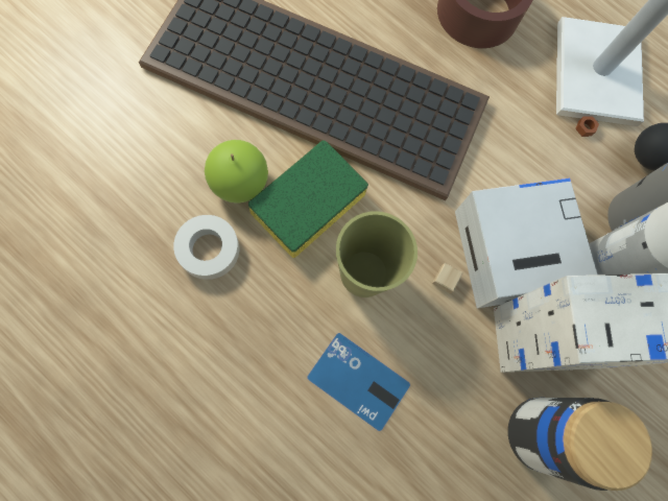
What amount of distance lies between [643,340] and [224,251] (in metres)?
0.360

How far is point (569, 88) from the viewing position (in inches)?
23.77

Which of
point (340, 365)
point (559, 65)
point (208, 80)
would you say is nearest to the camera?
point (340, 365)

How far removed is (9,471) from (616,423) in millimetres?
508

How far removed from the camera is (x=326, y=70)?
1.931 ft

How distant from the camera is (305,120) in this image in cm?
57.2

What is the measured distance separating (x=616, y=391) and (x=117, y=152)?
55.7 centimetres

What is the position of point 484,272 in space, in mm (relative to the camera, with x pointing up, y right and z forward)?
(-21, 142, 513)

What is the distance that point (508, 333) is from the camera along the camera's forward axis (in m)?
0.511

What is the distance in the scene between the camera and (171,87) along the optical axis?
0.591m

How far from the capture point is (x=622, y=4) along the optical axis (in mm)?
655

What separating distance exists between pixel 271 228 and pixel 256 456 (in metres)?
0.212

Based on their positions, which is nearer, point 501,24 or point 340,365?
point 340,365

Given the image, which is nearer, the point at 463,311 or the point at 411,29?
the point at 463,311

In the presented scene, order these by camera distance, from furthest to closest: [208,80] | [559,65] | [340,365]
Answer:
[559,65], [208,80], [340,365]

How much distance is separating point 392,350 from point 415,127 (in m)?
0.233

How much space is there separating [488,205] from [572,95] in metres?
0.195

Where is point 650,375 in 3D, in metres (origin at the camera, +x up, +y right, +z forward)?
(-0.124, 0.315, 0.543)

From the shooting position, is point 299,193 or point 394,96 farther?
point 394,96

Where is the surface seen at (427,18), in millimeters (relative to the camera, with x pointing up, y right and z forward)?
(269, 108, 633)

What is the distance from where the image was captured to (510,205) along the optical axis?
51.4 cm

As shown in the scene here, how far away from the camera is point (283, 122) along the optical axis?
1.880 feet

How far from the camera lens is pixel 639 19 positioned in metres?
0.530
